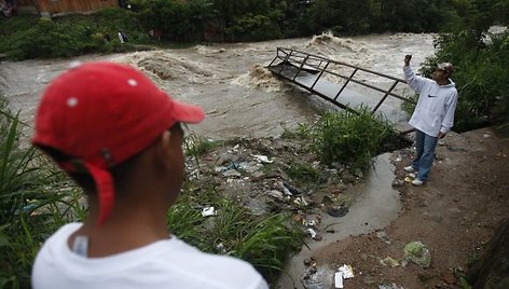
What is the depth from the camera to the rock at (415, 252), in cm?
363.5
